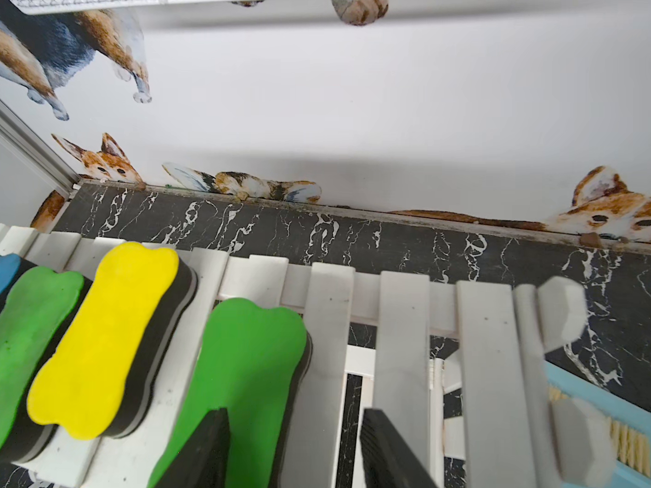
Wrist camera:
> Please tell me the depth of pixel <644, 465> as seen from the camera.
318 millimetres
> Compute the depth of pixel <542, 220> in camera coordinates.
465 millimetres
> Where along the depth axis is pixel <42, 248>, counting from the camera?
165 millimetres
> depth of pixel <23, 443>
104 millimetres
